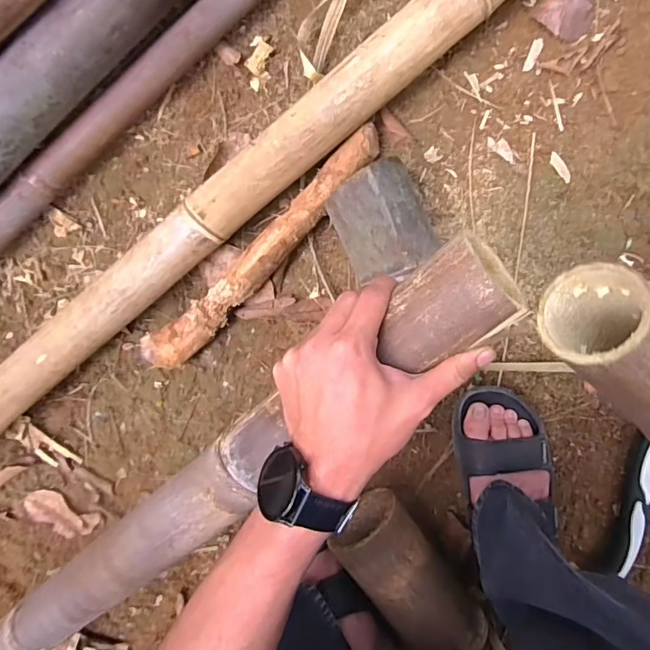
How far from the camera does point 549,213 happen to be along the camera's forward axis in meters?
0.534

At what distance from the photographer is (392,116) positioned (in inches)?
21.93

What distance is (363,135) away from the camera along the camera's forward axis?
533 mm

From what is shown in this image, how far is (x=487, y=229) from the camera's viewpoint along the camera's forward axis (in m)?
0.557

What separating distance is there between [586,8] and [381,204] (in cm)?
32.8

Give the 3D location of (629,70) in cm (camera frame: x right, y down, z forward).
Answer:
(35.3, -29.4, 50.2)

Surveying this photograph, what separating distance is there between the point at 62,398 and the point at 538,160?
2.317 feet

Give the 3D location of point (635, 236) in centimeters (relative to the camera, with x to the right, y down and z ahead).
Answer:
(37.5, -10.7, 53.1)

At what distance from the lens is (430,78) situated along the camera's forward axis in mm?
546

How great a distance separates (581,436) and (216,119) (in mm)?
607

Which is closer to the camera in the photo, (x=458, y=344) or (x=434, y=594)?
(x=458, y=344)

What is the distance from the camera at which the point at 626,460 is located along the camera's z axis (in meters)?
0.574

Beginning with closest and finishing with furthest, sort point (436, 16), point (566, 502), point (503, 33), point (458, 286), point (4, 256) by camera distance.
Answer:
point (458, 286), point (436, 16), point (503, 33), point (566, 502), point (4, 256)

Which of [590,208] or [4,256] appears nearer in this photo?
[590,208]

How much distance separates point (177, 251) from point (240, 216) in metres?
0.082

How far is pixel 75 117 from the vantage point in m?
0.592

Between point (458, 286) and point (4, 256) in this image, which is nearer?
point (458, 286)

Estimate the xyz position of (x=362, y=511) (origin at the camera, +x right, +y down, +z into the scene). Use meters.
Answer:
(0.052, 0.230, 0.609)

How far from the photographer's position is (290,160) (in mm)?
533

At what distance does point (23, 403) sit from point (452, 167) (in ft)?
2.010

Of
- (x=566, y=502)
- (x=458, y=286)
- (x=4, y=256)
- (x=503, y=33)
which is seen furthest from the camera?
(x=4, y=256)

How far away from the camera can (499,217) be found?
1.806ft

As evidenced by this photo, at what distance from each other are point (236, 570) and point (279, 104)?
50.4cm
